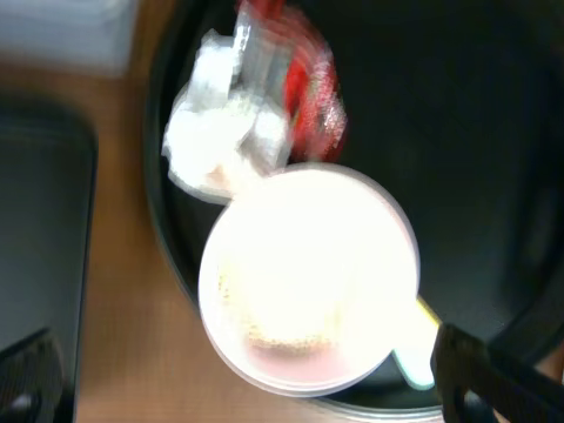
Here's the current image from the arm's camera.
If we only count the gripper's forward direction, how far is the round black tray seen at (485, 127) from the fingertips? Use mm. 220 millimeters
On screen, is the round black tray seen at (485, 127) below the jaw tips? no
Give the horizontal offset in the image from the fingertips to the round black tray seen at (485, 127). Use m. right by 0.18 meters
